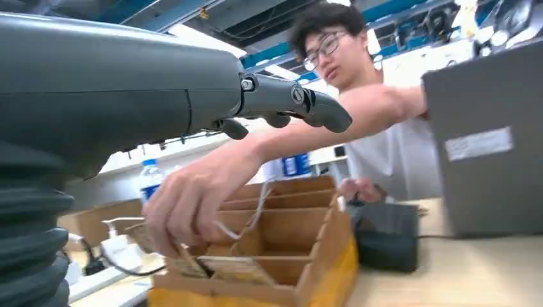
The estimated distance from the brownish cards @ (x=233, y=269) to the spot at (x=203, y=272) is 66 mm.
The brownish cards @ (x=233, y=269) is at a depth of 241 mm.
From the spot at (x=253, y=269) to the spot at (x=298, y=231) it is 113 mm.
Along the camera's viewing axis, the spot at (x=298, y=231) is 331 mm out.
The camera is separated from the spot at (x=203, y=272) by 288 mm.
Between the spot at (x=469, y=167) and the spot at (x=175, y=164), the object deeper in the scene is the spot at (x=175, y=164).
